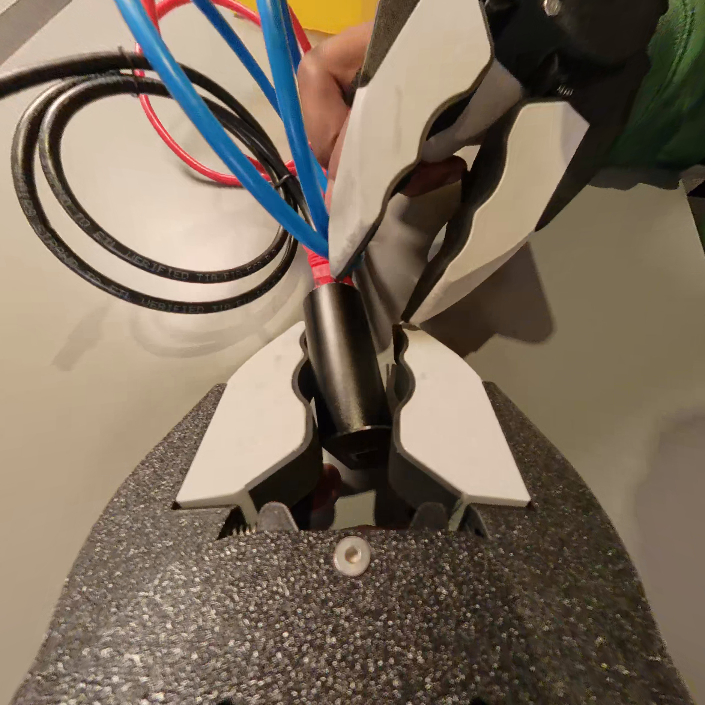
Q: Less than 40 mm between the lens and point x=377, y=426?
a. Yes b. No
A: b.
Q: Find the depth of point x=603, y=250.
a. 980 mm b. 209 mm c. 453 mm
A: b.
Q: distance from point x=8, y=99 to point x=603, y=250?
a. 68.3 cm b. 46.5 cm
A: b.
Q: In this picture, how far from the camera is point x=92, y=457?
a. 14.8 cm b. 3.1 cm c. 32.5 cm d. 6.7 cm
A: a.
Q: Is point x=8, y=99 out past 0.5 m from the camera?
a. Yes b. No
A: b.
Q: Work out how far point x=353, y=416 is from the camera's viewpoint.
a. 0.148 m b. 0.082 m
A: b.
